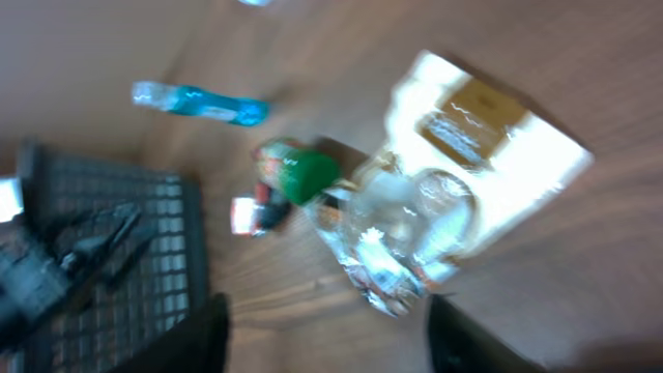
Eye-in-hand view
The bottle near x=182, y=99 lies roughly 44cm from the fingertips.
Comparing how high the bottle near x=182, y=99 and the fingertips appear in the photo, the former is higher.
